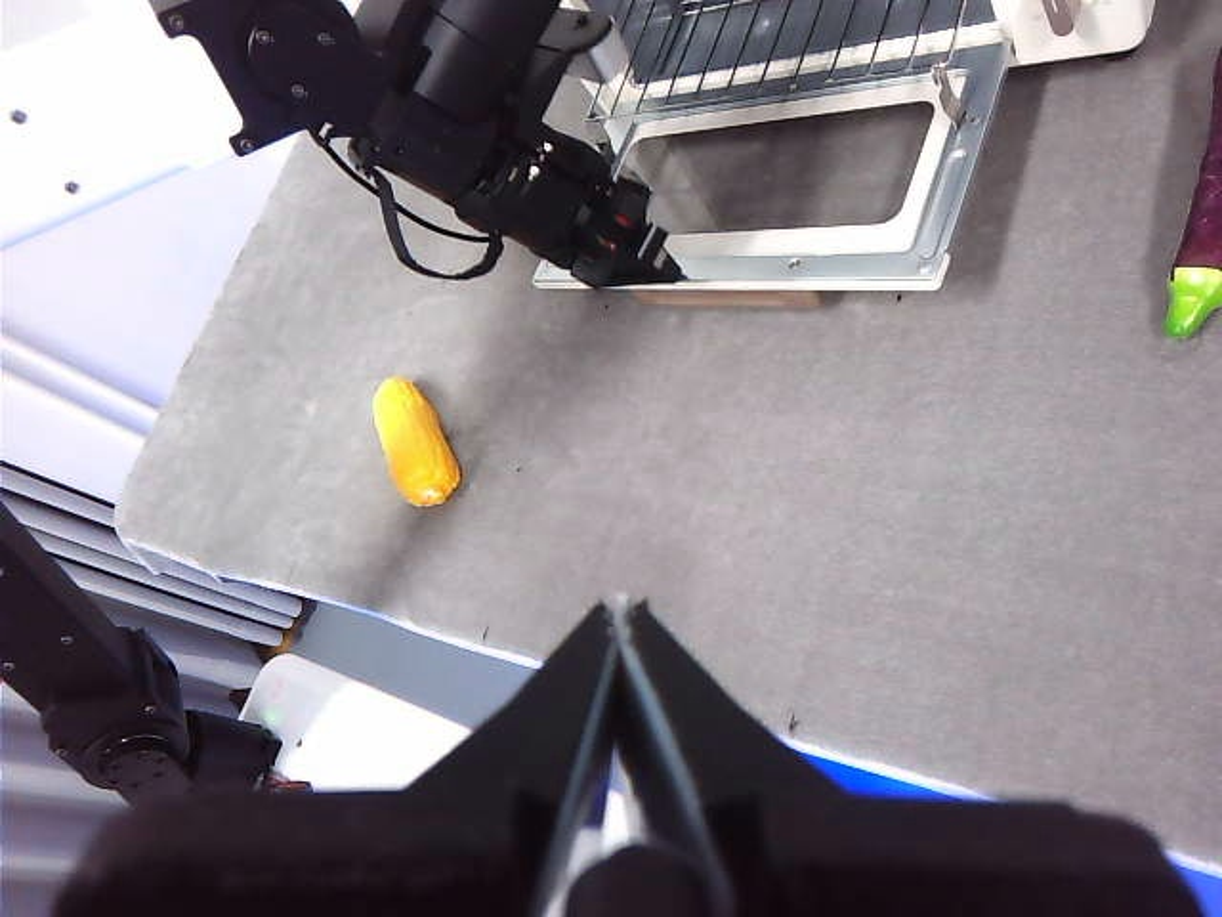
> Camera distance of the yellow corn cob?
approximately 60.8 centimeters
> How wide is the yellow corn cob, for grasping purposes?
approximately 4.5 centimeters
